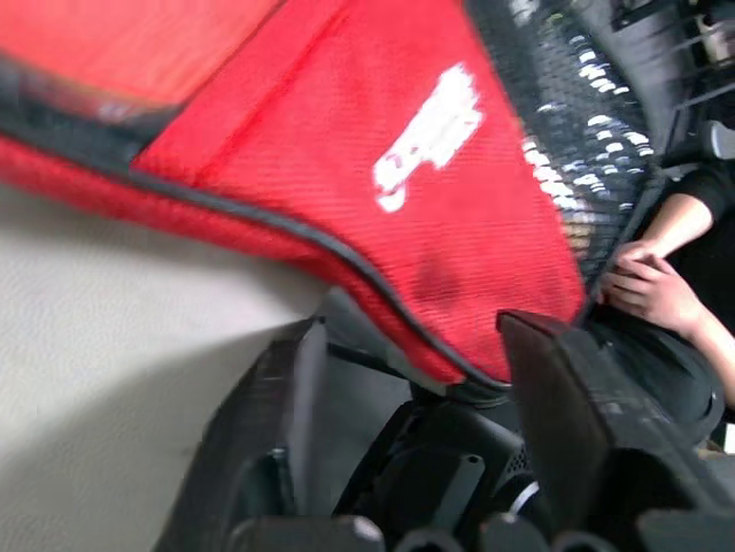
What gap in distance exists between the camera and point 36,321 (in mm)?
80

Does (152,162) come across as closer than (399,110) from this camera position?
Yes

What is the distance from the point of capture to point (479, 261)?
0.437 feet

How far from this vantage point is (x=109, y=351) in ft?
0.29

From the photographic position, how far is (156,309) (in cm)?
9.2

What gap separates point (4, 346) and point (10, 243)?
1.8 centimetres

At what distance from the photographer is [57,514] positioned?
8.0 cm

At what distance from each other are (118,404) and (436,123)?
10.1 cm

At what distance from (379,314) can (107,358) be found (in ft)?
0.20

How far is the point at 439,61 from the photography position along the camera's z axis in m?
0.13

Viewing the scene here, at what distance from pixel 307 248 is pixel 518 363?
2.07 inches

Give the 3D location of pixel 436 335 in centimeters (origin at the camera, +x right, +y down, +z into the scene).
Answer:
(1.8, 1.5, 11.9)

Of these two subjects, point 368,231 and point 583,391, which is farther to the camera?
point 368,231

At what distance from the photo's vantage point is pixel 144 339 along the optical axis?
91 millimetres

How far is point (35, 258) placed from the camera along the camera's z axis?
0.08 metres

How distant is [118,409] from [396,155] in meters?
0.08

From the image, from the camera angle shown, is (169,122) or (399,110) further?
(399,110)

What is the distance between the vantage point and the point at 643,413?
6.6 cm

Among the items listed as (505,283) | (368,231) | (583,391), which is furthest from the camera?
(505,283)

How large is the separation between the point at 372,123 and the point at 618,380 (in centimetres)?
7.4

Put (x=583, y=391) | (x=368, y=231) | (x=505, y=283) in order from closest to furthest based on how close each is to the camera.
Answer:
(x=583, y=391) → (x=368, y=231) → (x=505, y=283)

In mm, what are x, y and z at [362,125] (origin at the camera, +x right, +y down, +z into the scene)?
(-1, -35, 105)

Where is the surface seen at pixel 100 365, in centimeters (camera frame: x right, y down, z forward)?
(-5.1, 1.7, 8.6)
